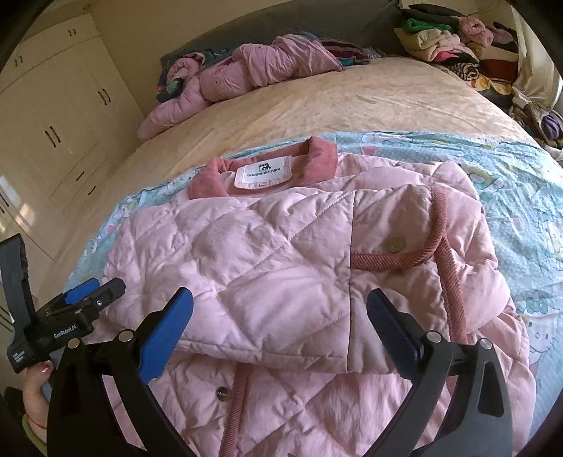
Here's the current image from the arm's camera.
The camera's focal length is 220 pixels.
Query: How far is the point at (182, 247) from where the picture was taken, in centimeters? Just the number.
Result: 19.9
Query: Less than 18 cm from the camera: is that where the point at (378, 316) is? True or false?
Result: true
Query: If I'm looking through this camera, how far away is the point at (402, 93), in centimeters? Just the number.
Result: 48.8
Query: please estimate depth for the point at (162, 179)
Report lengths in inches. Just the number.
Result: 22.4
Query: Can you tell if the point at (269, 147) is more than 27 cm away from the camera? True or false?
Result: true
